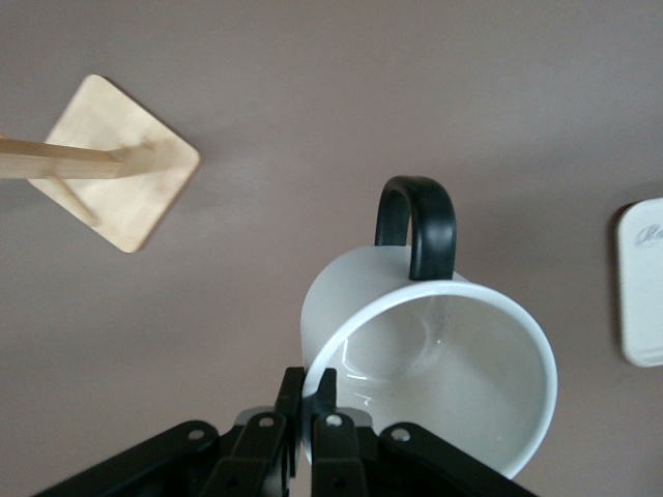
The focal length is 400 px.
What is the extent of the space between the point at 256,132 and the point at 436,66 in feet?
0.750

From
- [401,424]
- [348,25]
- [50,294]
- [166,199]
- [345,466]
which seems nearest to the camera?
[345,466]

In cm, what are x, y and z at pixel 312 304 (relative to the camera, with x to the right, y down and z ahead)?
(-1.1, 2.5, 19.1)

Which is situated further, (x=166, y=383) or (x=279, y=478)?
(x=166, y=383)

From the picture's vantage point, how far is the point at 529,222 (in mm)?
505

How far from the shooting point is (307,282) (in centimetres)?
52.1

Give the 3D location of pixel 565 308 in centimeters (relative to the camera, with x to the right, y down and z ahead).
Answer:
(30.3, 7.3, 52.5)

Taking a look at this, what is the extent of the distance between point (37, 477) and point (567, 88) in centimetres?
88.3

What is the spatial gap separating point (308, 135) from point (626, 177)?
0.398 meters

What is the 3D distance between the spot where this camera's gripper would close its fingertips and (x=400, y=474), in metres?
0.064

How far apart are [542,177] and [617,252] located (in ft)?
0.457

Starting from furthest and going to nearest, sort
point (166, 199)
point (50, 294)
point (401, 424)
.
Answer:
point (50, 294), point (166, 199), point (401, 424)

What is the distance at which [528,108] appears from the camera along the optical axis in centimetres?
48.0

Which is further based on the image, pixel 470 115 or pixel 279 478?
pixel 470 115

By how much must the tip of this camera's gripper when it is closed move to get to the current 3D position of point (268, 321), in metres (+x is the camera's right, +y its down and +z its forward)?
(-0.077, 0.029, 0.367)

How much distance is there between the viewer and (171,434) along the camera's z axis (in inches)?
4.33

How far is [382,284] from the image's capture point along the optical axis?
149mm

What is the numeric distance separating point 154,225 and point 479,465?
490 mm

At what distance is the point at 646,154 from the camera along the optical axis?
489mm

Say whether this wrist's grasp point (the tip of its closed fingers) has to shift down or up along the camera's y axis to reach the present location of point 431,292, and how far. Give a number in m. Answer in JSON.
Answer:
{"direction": "up", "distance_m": 0.049}

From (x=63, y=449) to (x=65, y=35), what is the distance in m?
0.551

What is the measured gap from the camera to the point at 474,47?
0.469m

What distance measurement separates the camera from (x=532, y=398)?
167 millimetres

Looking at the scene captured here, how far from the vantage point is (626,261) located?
0.508 m

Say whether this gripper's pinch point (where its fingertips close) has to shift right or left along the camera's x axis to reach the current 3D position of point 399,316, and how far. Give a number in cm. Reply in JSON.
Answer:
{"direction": "right", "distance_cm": 4.6}

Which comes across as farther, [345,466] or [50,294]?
[50,294]

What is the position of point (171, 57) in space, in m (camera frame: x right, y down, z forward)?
(-0.194, -0.232, 0.473)
